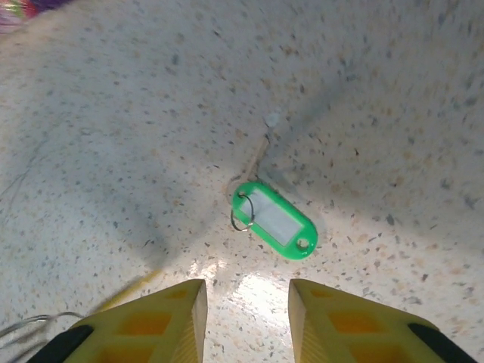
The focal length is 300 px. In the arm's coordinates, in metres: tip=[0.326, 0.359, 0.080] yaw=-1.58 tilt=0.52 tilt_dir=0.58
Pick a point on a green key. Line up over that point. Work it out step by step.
Green key: at (275, 221)
Where the gripper would land: (282, 249)
Offset right in the picture ≈ -0.004 m
Offset up in the picture ≈ 0.014 m
Picture right, in the arm's axes = (cos(yaw), sin(yaw)) = (cos(-1.58), sin(-1.58)) = (-0.009, -1.000)
Picture up, in the arm's axes = (-sin(yaw), cos(yaw)) = (1.000, -0.009)
Move = offset right × picture right + offset up × picture up = -0.004 × (-0.009, -1.000) + 0.014 × (1.000, -0.009) = (0.014, 0.004) m
Target = tip + move = (0.326, 0.359) + (0.014, 0.004) = (0.340, 0.363) m
Length of the move = √(0.014² + 0.004²) = 0.015 m
Already lined up (within 0.02 m)? 0.015 < 0.02, so yes
